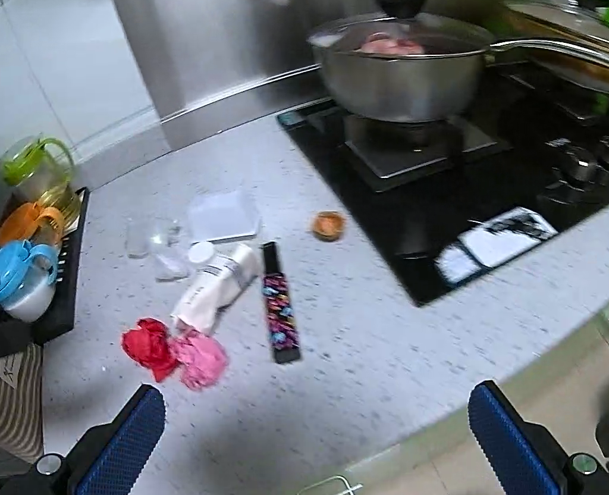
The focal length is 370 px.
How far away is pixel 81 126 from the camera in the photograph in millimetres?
501

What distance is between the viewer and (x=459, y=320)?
0.299 meters

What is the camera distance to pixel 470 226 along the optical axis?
35.9cm

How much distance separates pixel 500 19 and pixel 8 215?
3.370ft

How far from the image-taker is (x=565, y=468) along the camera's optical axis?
0.185 ft

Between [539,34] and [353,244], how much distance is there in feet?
1.586

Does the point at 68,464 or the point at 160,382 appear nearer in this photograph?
the point at 68,464

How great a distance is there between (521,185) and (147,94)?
55.9 cm

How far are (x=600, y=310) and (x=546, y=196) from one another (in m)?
0.157

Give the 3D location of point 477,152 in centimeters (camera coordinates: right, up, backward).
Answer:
(22.8, 13.1, -44.0)

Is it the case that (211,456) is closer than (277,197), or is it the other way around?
(211,456)

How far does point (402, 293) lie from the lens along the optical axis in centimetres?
32.8

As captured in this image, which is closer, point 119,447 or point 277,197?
point 119,447

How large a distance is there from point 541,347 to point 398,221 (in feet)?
0.641

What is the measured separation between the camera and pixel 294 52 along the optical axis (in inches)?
22.12

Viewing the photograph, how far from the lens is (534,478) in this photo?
2.31 inches

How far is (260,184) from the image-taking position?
0.477m

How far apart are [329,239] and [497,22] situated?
26.73 inches

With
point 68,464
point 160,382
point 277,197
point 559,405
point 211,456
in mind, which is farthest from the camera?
point 559,405

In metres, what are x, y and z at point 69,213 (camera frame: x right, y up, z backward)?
(-0.377, 0.063, -0.502)

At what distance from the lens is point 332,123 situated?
0.454 metres

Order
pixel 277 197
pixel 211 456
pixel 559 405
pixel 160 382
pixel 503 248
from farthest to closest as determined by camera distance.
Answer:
pixel 559 405 > pixel 277 197 > pixel 503 248 > pixel 160 382 > pixel 211 456

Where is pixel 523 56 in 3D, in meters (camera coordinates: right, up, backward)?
(0.485, 0.450, -0.640)
